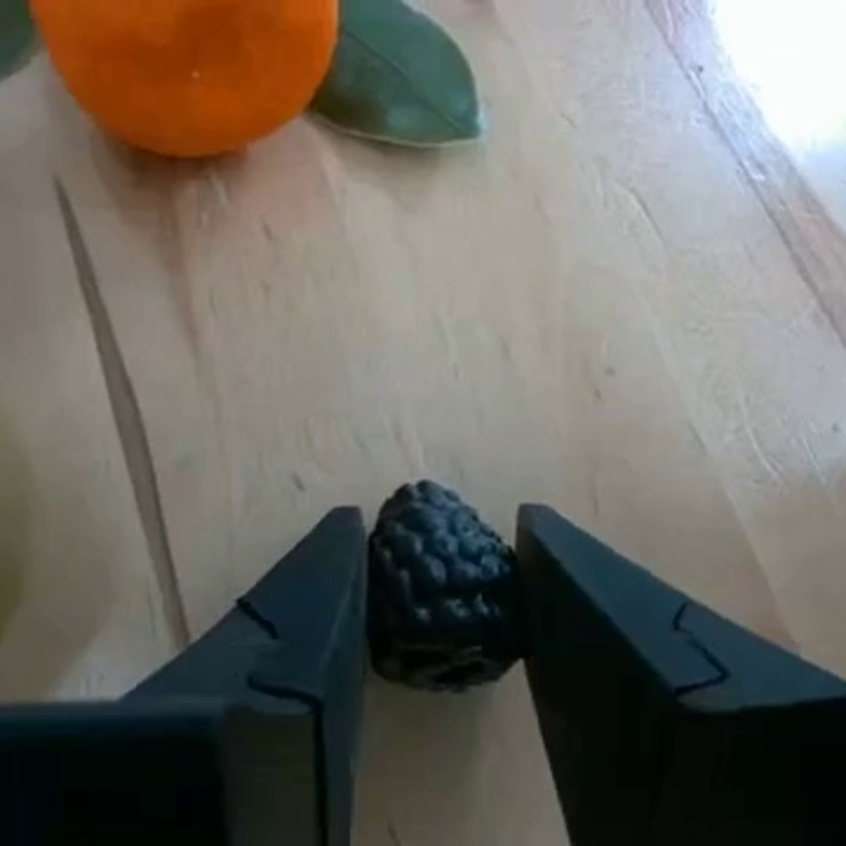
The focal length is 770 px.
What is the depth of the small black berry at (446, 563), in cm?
9.9
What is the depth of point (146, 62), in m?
0.103
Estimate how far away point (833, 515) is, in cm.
12.2
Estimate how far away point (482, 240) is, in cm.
13.0
